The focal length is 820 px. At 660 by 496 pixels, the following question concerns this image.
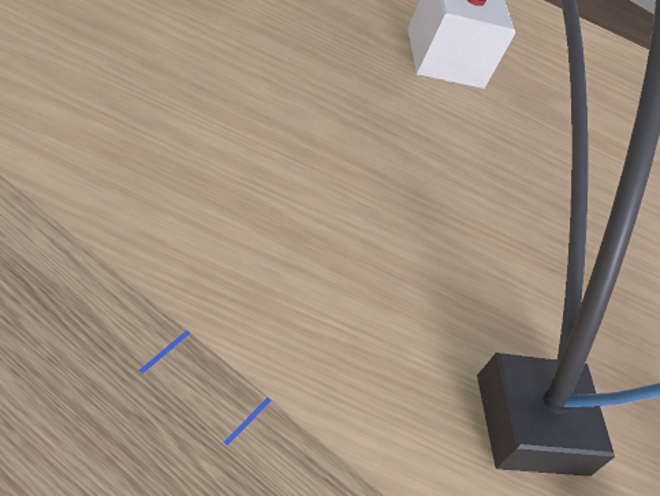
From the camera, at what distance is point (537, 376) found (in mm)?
512

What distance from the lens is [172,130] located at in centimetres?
60.1

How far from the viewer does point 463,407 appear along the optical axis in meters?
0.519

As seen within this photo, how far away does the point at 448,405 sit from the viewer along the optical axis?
0.517 metres

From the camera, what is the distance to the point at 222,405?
0.468 metres

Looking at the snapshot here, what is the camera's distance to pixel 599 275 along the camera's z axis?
441 mm

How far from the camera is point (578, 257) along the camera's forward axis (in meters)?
0.476

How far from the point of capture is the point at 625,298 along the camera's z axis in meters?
0.632
